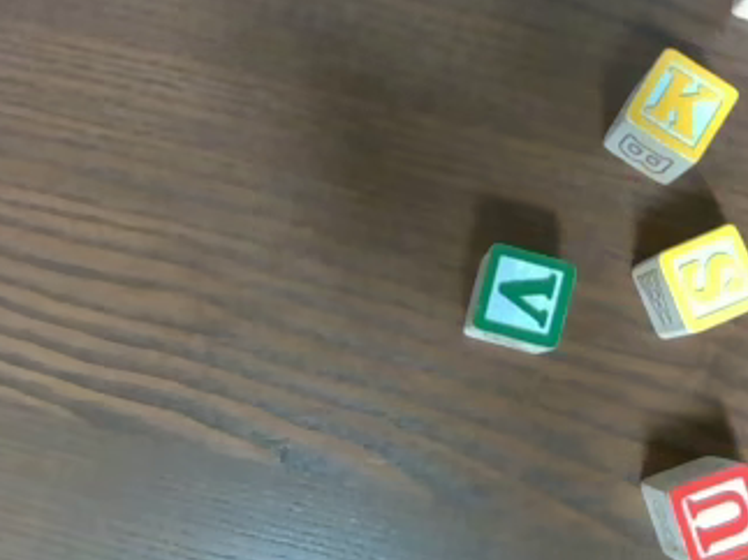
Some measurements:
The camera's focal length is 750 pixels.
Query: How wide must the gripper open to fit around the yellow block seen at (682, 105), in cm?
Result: 3.1 centimetres
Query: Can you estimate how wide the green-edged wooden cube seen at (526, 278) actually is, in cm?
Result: 3.2 centimetres
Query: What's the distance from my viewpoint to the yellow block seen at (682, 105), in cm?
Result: 26.0 centimetres
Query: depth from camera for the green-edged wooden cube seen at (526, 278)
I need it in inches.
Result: 10.1 inches
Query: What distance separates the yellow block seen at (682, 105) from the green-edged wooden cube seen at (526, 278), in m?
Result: 0.082 metres
